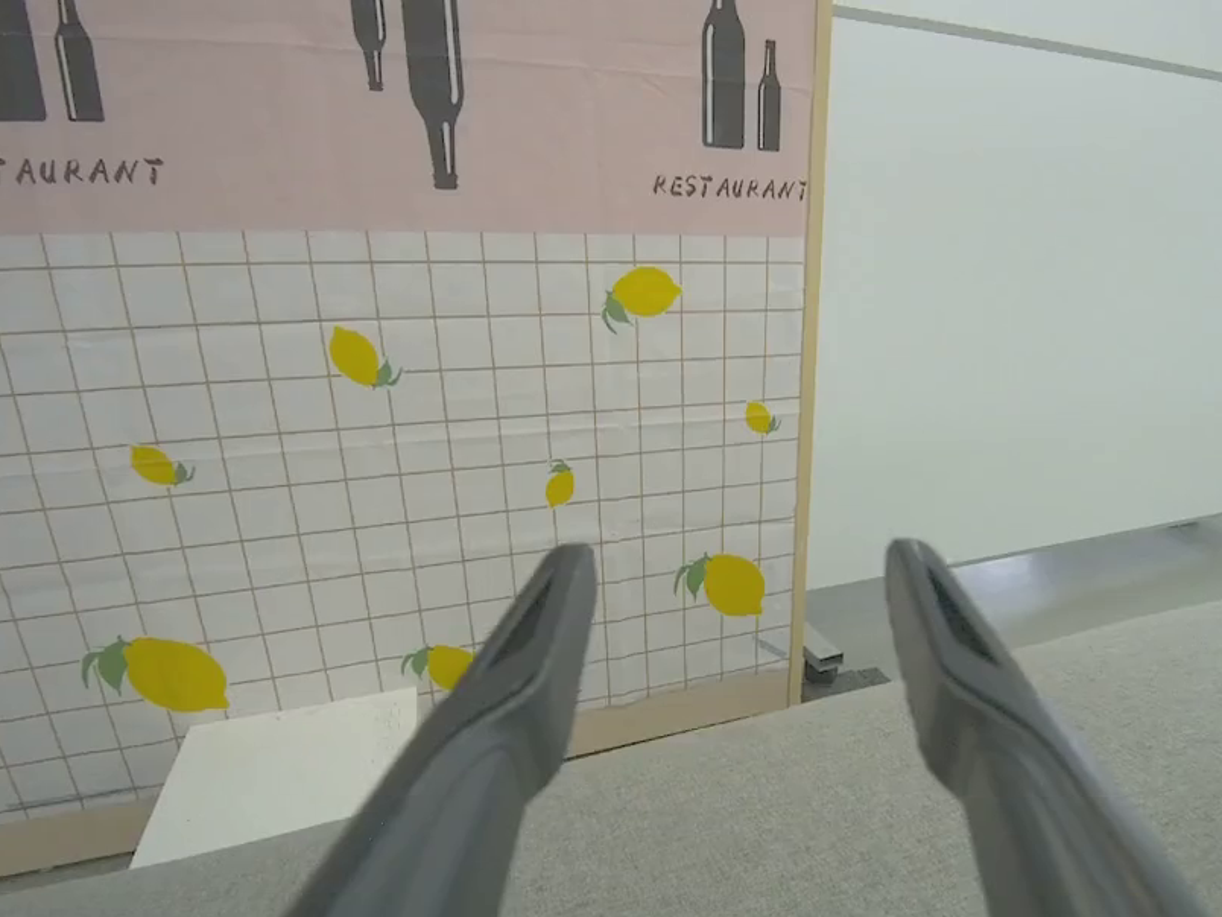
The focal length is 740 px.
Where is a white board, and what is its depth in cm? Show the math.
Pixel: (1076, 195)
Endpoints: (1004, 552), (1088, 59)
Size in pixels = √((1088 - 1004)² + (552 - 59)²) = 500 px
Physical size ≈ 79.3 cm
Depth = focal length × physical size / size in pixels = 740 × 79.3 / 500 = 117.4 cm
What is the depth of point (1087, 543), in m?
1.58
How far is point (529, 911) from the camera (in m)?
0.28
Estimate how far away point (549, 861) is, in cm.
30.0
